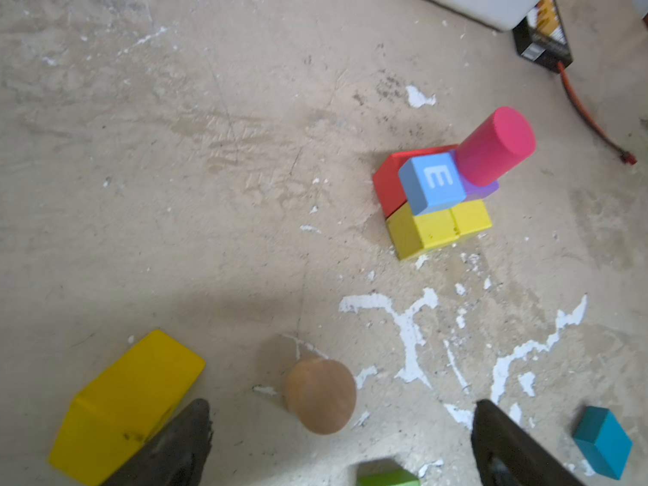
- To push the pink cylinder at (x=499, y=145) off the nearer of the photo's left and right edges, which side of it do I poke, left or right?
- left
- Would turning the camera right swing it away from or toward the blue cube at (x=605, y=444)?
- toward
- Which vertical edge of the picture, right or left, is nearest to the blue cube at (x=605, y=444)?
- right
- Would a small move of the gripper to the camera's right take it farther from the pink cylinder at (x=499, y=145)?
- no
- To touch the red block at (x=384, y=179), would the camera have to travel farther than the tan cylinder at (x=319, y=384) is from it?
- yes
